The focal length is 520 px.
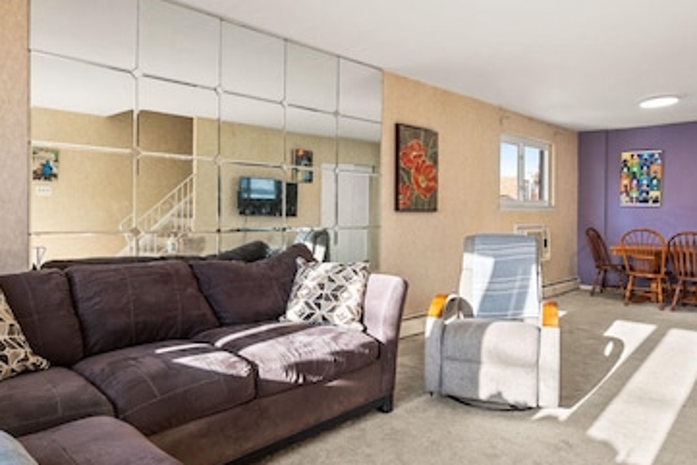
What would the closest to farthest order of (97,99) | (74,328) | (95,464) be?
(95,464), (74,328), (97,99)

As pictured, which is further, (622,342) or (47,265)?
(622,342)

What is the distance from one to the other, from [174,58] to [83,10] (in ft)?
1.67

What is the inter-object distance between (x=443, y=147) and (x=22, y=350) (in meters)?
3.91

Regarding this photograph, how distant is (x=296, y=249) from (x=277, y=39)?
1489mm

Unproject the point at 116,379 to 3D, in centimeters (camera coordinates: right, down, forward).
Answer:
(-88, 56, 210)

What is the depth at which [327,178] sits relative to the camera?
13.2 feet

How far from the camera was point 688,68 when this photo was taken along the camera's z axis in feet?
13.4

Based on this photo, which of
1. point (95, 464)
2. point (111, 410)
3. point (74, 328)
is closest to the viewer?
point (95, 464)

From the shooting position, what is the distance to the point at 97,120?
2.88 m

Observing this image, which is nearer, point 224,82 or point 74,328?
point 74,328

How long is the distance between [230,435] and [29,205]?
1530 millimetres

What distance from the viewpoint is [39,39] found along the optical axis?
2698 millimetres

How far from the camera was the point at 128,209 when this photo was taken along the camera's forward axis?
301 centimetres

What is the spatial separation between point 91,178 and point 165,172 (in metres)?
0.39

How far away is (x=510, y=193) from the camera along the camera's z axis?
6297 millimetres

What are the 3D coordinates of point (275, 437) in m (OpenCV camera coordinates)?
(-0.32, 0.92, 2.44)

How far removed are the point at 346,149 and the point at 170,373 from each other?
2.46 m

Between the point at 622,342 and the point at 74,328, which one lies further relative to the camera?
the point at 622,342

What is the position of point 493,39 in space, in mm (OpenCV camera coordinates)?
(1033, -1369, 3571)

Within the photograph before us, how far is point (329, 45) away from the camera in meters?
3.82

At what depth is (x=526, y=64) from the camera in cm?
416

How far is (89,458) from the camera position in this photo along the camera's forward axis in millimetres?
1527
